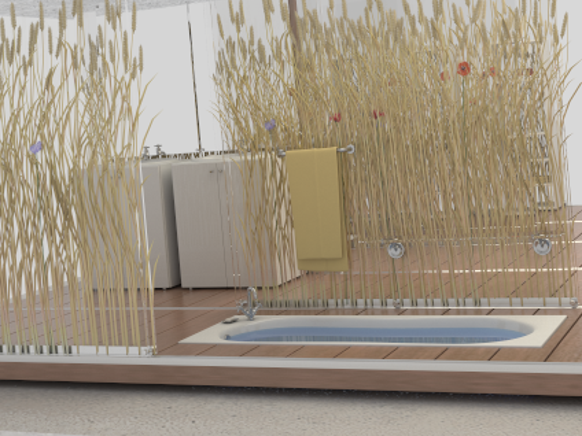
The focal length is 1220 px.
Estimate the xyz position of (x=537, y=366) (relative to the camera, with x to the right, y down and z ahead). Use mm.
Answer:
(958, 578, 5018)

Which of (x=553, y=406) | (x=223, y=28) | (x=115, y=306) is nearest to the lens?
(x=553, y=406)

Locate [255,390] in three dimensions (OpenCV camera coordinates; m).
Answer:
(-0.16, 0.77, 5.60)

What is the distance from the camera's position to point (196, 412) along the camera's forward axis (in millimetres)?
5268

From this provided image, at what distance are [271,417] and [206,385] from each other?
714 mm

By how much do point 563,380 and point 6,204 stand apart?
265 cm

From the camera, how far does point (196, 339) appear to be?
19.6 feet

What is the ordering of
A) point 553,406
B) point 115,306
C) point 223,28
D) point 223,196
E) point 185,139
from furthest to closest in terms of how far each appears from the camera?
point 185,139, point 223,196, point 223,28, point 115,306, point 553,406

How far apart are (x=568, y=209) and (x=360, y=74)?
4.04 feet

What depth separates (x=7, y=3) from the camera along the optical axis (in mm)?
5678

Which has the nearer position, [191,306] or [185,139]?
[191,306]

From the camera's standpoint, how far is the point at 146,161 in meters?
8.15

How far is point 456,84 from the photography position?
624 cm

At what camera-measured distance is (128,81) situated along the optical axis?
18.3 feet

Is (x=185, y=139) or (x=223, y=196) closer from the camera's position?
(x=223, y=196)

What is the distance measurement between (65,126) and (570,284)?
2563 mm

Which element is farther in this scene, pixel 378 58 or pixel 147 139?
pixel 147 139

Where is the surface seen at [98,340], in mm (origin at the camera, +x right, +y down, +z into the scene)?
(-902, 577, 5705)

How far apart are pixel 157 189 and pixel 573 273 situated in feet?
8.88

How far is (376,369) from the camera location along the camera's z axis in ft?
17.2

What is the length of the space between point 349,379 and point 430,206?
4.50 ft

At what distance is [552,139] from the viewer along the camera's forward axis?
6105mm

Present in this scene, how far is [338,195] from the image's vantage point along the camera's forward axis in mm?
6435
